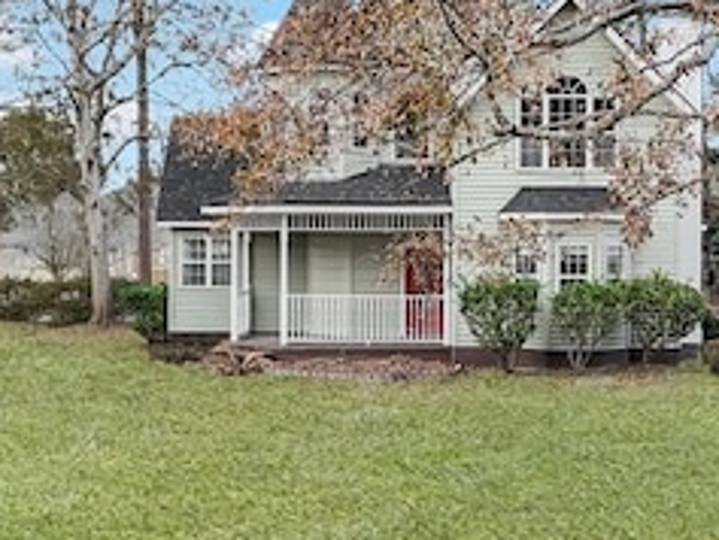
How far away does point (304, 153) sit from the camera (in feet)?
35.6

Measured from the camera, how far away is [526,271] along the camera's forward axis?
740 inches

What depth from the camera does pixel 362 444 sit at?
11.9 metres

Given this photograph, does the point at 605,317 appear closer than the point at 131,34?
Yes

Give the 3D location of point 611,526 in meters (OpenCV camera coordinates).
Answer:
(1.82, 1.85, 8.47)

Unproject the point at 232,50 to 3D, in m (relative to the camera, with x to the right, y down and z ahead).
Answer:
(-1.99, -3.46, 18.55)

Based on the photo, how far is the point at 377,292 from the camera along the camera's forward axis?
20542mm

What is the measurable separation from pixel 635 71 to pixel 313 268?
35.2 feet

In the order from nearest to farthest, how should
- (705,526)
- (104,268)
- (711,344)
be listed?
(705,526) < (711,344) < (104,268)

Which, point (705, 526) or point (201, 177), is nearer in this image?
point (705, 526)

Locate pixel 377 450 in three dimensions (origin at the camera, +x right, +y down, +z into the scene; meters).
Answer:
(0.19, 1.76, 11.52)

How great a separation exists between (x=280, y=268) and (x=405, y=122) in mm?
9877

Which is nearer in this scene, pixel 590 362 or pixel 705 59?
pixel 705 59

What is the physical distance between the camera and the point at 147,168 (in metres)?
30.7

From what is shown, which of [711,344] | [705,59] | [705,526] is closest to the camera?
[705,526]

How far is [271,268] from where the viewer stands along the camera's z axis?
2144 centimetres

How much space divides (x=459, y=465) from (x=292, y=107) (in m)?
3.62

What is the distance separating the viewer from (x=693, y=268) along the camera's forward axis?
1929 cm

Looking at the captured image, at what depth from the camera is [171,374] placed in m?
17.7

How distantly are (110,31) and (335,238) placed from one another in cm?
847

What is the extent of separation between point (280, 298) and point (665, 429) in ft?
30.0

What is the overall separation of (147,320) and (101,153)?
292 inches

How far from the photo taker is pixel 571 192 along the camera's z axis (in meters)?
19.2
